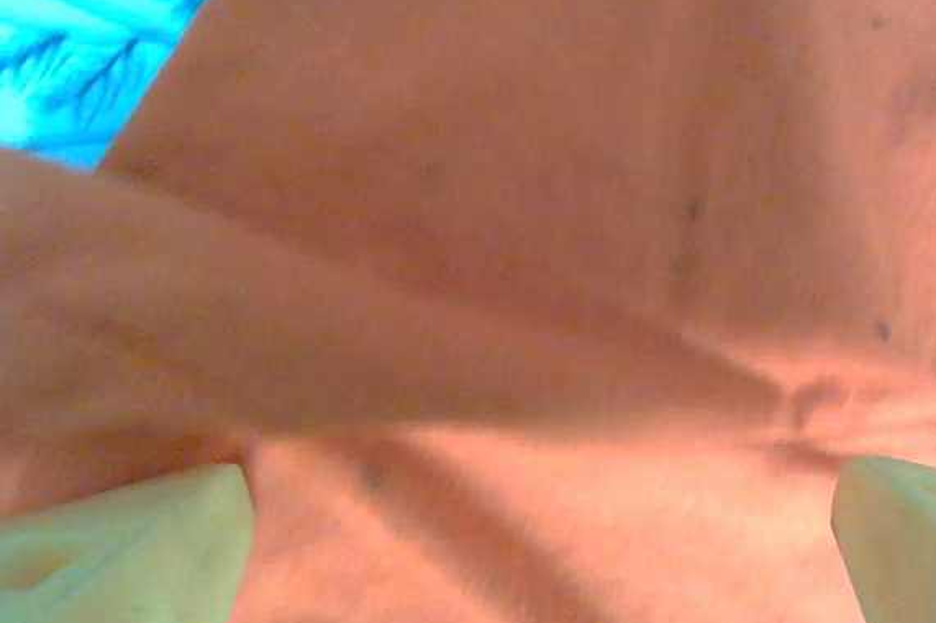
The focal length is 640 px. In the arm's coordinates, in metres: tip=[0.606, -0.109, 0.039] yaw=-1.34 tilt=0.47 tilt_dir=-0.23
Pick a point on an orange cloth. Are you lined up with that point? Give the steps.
Orange cloth: at (620, 176)
Going straight down, the gripper lands at: (524, 458)
Error right in the picture: about 0.017 m
Error up in the picture: about 0.046 m
Picture right, in the arm's axes = (cos(yaw), sin(yaw)) = (cos(-1.34), sin(-1.34)) = (0.229, -0.973)
Picture up, in the arm's axes = (-sin(yaw), cos(yaw)) = (0.973, 0.229)
Move = error right * picture right + error up * picture up = 0.017 * (0.229, -0.973) + 0.046 * (0.973, 0.229) = (0.049, -0.006) m
Target = tip + move = (0.606, -0.109) + (0.049, -0.006) = (0.655, -0.115) m
Distance to move = sqrt(0.049^2 + (-0.006)^2) = 0.049 m
Lined up (within 0.02 m)? 0.049 >= 0.02, so no
